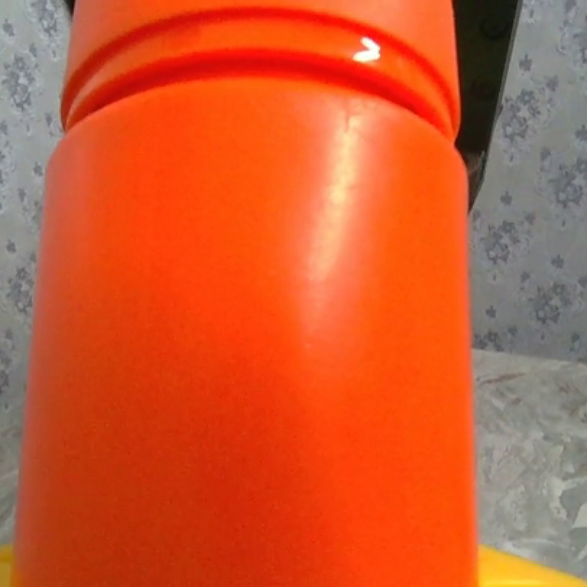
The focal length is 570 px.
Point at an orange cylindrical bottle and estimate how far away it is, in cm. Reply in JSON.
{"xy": [249, 490], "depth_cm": 4.8}
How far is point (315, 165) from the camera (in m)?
0.051
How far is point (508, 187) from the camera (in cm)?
58.6
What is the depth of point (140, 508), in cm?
4.9
